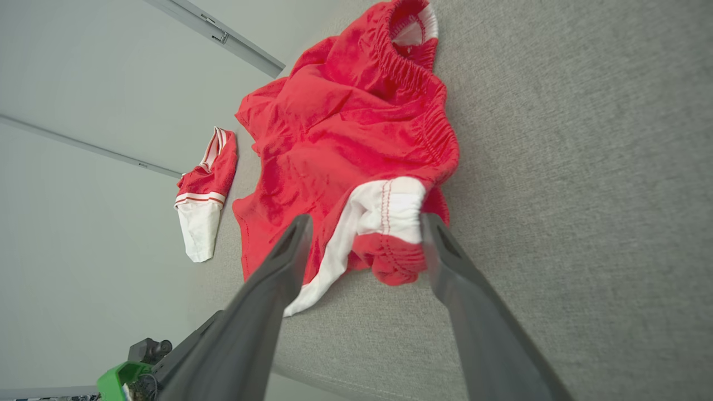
1. checking depth order, the surface at (393,362) or the surface at (650,305) nearer the camera?
surface at (650,305)
2. checking depth order, the surface at (578,41) or the surface at (85,380) nearer the camera?
surface at (578,41)
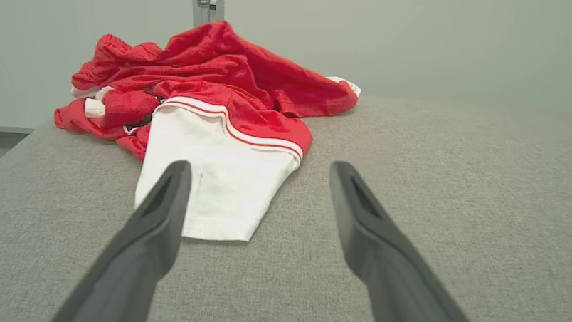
3. checking depth order, the surface at (466,65) or the surface at (230,43) nearer the camera?
surface at (230,43)
4. checking depth order, the surface at (246,33) or the surface at (400,134) nearer the camera?
surface at (400,134)
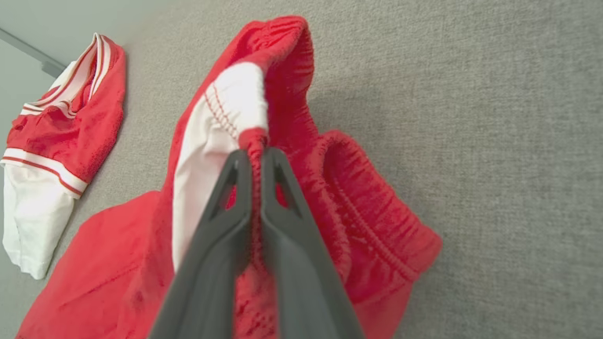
5. checking depth order, the surface at (70,147) or the surface at (583,329) nearer the camera?
surface at (583,329)
6. checking depth order, the surface at (186,37) or the surface at (390,12) nearer the camera?
surface at (390,12)
